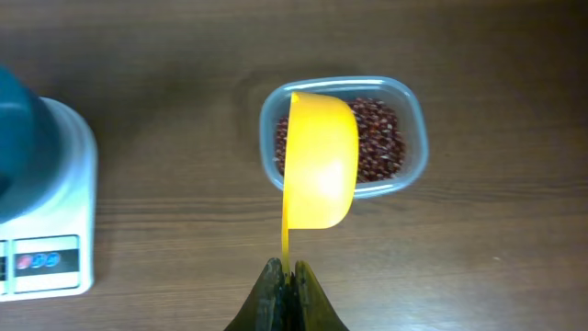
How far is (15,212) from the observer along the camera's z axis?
0.271m

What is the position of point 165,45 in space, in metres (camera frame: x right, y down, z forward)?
(-0.166, -0.157, 0.392)

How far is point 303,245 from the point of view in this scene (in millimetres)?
336

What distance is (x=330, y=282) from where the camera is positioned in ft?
1.077

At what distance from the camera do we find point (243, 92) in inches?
14.89

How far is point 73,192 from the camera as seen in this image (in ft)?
1.053

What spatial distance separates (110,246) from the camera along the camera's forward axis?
33.2cm

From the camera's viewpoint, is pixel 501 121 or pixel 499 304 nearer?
pixel 499 304

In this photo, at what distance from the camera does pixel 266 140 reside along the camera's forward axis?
0.288 m

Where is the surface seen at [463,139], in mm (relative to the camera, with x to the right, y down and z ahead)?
(214, -32, 369)

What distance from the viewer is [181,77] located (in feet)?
1.251

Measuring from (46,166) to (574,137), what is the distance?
593mm

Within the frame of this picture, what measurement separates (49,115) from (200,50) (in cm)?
18.7

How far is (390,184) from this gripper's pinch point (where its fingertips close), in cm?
20.7

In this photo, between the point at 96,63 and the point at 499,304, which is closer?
the point at 499,304

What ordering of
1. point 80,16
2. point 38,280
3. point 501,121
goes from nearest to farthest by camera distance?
point 38,280 → point 501,121 → point 80,16

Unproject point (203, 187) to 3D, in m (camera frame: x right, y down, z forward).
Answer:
(-0.103, 0.026, 0.350)

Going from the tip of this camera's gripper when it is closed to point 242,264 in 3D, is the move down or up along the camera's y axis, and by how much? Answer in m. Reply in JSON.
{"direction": "down", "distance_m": 0.076}

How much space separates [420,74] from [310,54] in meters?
0.146

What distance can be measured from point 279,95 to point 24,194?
247mm

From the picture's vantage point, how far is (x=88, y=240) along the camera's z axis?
1.039 feet

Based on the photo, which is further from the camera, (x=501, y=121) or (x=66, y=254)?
(x=501, y=121)

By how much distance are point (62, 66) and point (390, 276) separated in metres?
0.480

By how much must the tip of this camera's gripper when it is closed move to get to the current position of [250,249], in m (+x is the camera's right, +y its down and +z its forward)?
(-0.046, 0.060, 0.240)

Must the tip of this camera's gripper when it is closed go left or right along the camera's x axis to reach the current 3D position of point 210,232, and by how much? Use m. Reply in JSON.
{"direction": "left", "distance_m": 0.091}

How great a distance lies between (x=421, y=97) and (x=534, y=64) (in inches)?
6.56

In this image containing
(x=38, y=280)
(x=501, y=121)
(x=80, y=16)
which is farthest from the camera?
(x=80, y=16)
